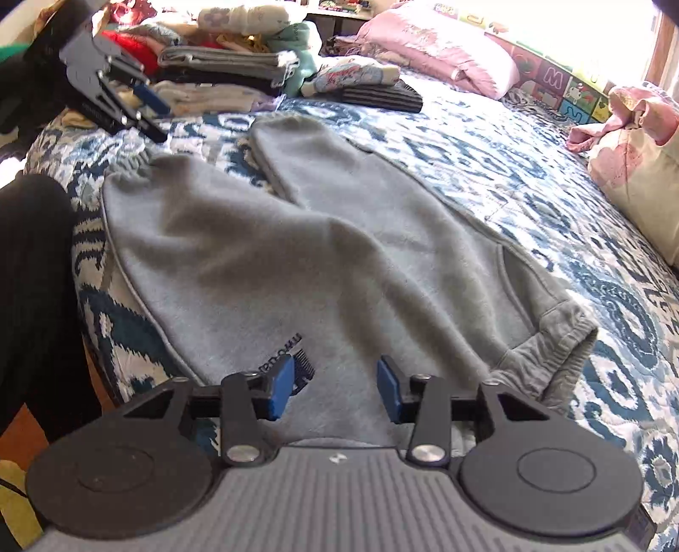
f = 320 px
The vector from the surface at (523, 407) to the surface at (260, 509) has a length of 7.2 cm.
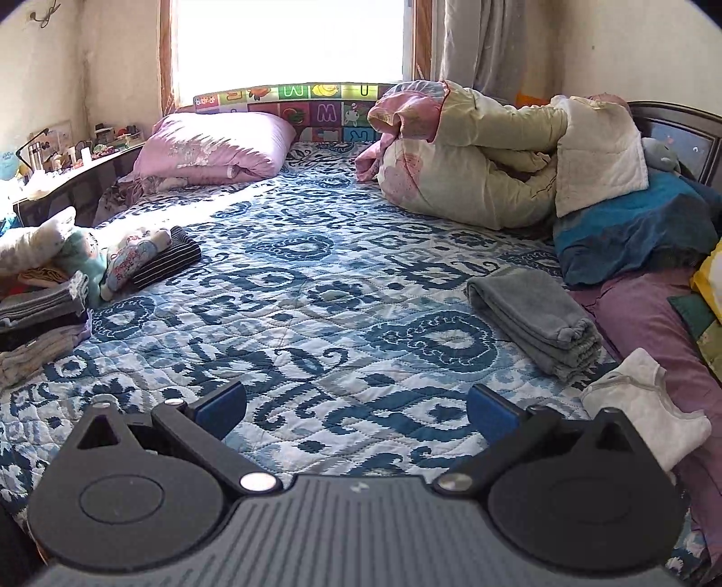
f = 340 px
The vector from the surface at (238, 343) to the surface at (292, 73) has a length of 168.3 cm.
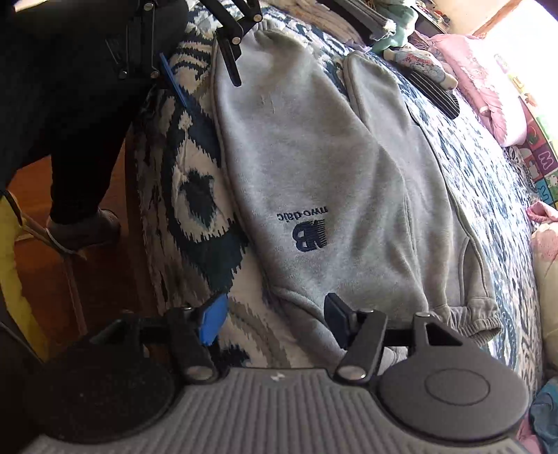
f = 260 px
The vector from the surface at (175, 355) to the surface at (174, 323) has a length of 2.0 cm.
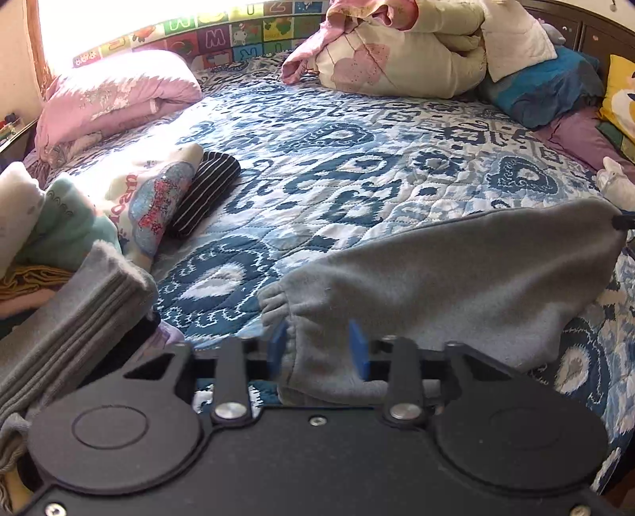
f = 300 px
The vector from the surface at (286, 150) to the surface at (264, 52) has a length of 123.0 cm.
